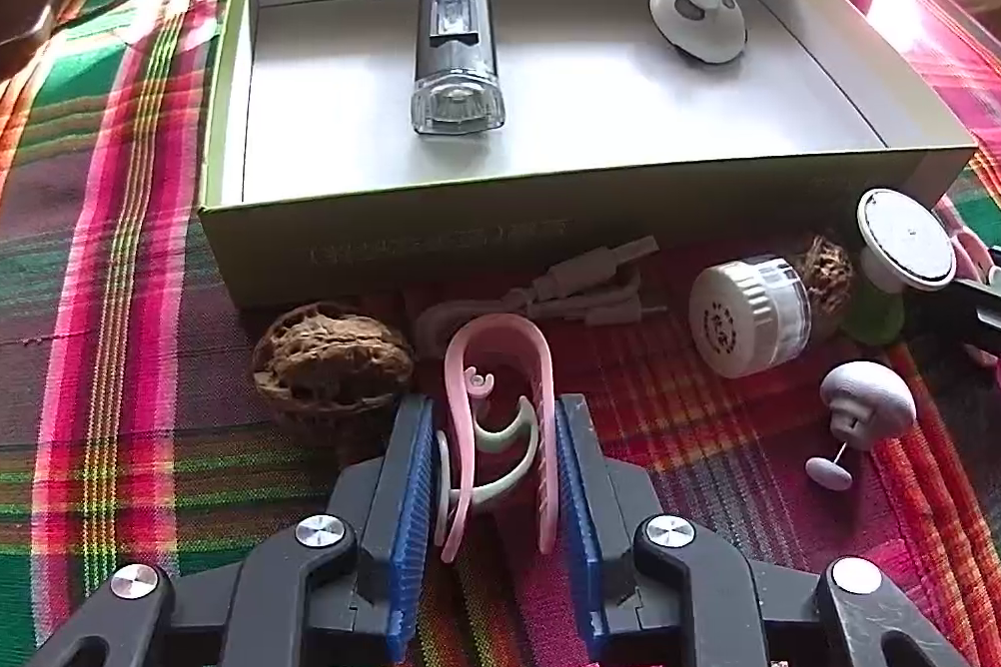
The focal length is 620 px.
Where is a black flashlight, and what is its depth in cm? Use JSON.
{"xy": [454, 56], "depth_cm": 17.4}
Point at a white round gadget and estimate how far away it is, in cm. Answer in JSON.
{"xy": [698, 21], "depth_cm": 21.7}
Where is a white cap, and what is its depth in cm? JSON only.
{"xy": [891, 269], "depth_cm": 12.9}
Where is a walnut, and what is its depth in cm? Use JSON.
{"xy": [332, 368], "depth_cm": 10.9}
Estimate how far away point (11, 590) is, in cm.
9.0
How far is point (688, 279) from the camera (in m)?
0.160
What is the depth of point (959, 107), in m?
0.248
